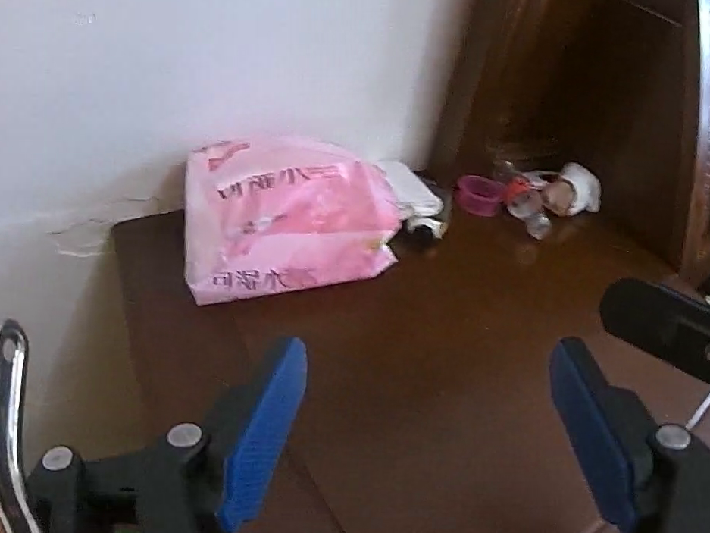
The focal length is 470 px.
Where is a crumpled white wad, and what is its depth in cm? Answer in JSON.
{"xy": [573, 189], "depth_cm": 42.8}
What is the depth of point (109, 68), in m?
0.23
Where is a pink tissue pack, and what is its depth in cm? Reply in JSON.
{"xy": [285, 219], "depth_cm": 27.2}
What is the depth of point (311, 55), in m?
0.32
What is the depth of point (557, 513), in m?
0.20
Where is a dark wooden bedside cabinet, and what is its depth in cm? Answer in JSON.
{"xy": [444, 311], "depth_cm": 31.0}
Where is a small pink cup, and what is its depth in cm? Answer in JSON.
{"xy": [476, 193], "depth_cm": 42.9}
